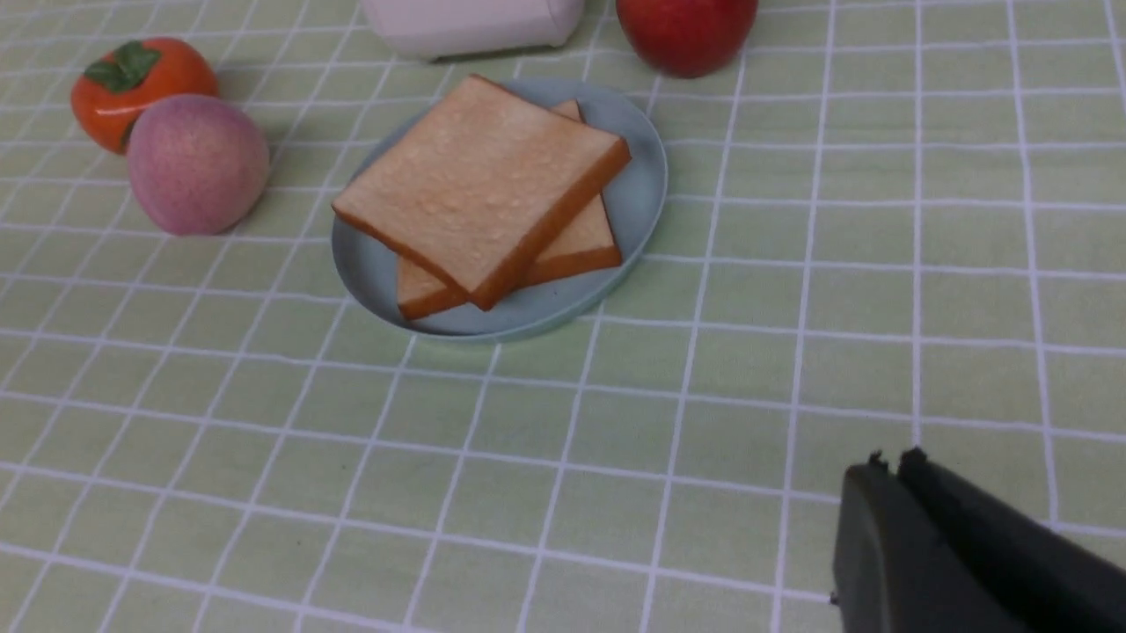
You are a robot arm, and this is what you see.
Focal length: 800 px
More than 21 cm wide: is that true of the bread at (x=478, y=187)?
No.
Estimate depth: the plate. Use centimetres.
About 40 cm.
